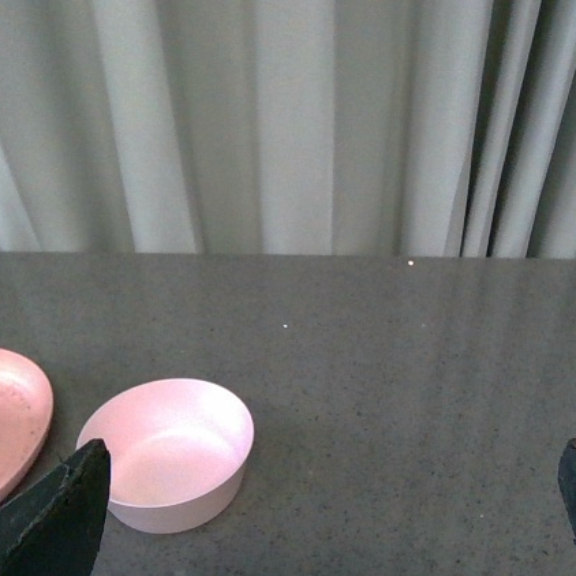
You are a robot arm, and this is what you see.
**How far the fingers are from the bowl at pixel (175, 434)?
A) 0.36 meters
B) 0.79 meters
C) 0.16 meters**
A

